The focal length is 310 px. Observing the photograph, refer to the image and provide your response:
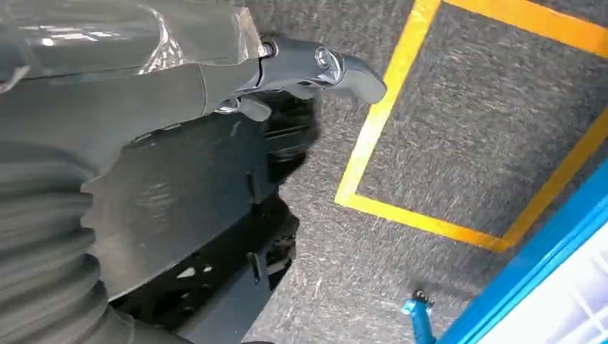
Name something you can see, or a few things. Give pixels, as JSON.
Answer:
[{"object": "cabinet", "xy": [545, 266]}]

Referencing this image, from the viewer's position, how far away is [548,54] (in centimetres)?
60.6

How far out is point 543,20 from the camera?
0.580 metres

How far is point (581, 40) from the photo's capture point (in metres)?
0.595

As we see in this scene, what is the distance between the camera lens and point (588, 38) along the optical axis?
59.4 centimetres
